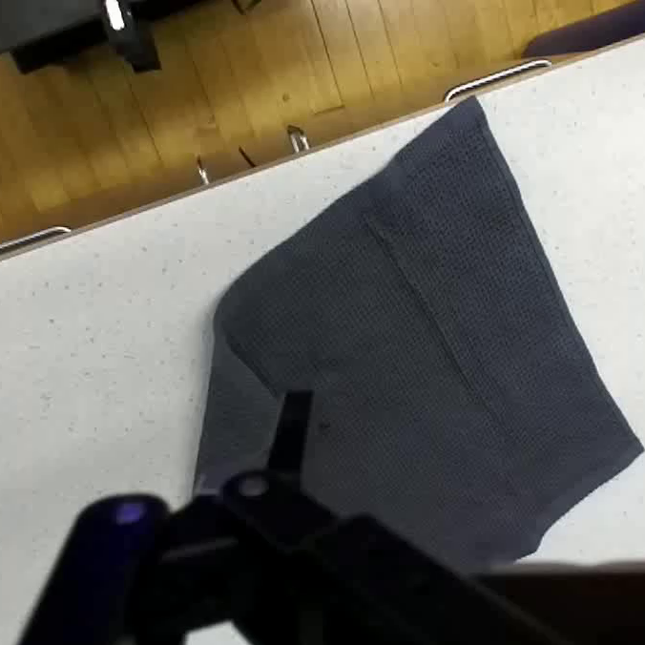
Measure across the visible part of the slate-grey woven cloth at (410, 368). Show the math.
Physical size ≈ 31.0 cm
Opposite edges: (197, 470), (562, 297)
Size in the image = √((562 − 197)² + (470 − 297)²) = 404 px
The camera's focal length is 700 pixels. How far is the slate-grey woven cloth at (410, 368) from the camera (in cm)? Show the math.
Distance from the camera = focal length × physical size ÷ size in the image = 700 × 31.0 ÷ 404 = 53.7 cm
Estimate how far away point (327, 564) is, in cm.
8.9
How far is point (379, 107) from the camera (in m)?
1.320
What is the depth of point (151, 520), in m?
0.105
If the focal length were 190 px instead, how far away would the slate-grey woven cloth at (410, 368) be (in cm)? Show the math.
Distance from the camera = focal length × physical size ÷ size in the image = 190 × 31.0 ÷ 404 = 14.6 cm
